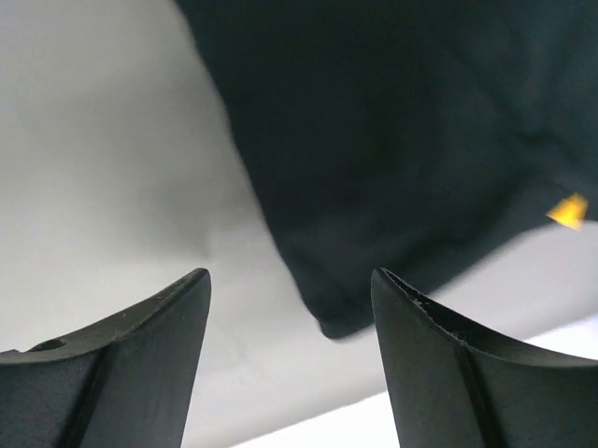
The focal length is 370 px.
Would turning the camera right reduce the error in centring the yellow tag at pixel (567, 214)?

Yes

Would you disagree or agree with calling it a mistake to say the yellow tag at pixel (567, 214) is left of the gripper from the camera's view?

Agree

